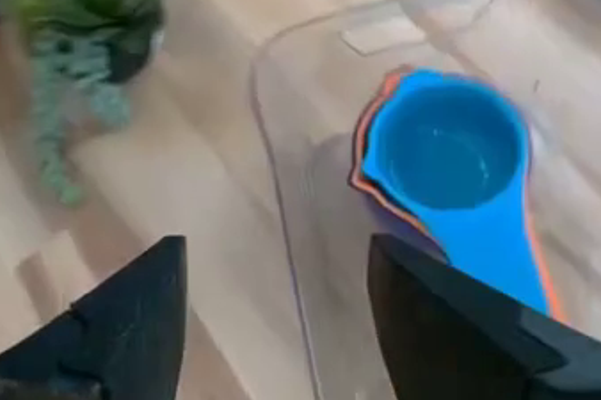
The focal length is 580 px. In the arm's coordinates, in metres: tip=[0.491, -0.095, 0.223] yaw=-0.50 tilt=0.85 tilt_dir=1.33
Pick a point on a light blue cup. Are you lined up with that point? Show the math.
Light blue cup: pixel (450, 150)
Spot straight below the gripper: (368, 377)
Offset right in the picture ≈ 0.057 m
Offset up in the picture ≈ 0.112 m
Picture right, in the arm's axes = (cos(yaw), sin(yaw)) = (cos(-0.50), sin(-0.50)) = (0.878, -0.479)
Picture up, in the arm's axes = (-sin(yaw), cos(yaw)) = (0.479, 0.878)
Move = offset right * picture right + offset up * picture up = 0.057 * (0.878, -0.479) + 0.112 * (0.479, 0.878) = (0.104, 0.071) m
New position = tip + move = (0.491, -0.095) + (0.104, 0.071) = (0.595, -0.024) m
Length of the move = sqrt(0.104^2 + 0.071^2) = 0.126 m
Lined up (within 0.02 m)? 0.126 >= 0.02, so no
